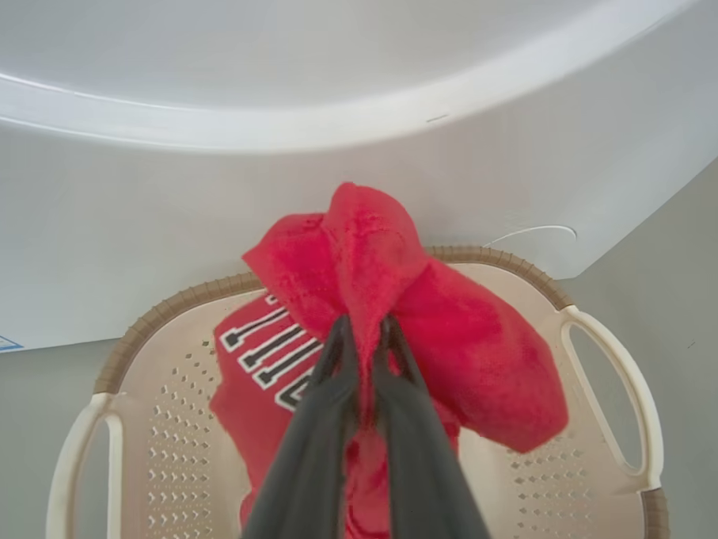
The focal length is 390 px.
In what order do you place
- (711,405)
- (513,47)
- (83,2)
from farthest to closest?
1. (711,405)
2. (513,47)
3. (83,2)

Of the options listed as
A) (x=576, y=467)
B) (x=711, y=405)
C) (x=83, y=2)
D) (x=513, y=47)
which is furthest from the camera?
(x=711, y=405)

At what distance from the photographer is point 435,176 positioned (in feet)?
0.799

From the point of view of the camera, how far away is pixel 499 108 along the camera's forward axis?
0.669 ft

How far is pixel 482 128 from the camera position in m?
0.215

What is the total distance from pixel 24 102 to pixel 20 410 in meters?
0.290

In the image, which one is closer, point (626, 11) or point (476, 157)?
point (626, 11)

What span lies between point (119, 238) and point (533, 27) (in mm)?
252

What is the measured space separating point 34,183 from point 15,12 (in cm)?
7.8

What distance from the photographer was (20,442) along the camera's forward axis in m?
0.315

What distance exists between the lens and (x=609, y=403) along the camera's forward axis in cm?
38.1

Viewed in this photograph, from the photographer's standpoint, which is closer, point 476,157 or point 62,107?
point 62,107

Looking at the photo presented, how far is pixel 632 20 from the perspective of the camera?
16.9 cm

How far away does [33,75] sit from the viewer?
0.535 ft

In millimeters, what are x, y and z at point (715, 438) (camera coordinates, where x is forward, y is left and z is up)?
(370, -381, -181)

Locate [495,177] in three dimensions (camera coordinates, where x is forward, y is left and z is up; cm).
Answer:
(25.5, -9.2, 6.2)

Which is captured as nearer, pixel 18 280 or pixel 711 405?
pixel 18 280

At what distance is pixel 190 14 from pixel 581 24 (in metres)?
0.168

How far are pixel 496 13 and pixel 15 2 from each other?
190 millimetres

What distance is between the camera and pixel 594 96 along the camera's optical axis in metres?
0.208

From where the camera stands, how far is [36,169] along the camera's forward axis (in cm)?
18.5

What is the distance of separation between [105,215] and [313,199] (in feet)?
0.381

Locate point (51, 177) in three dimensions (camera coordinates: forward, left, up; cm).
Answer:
(19.0, 14.8, 4.4)
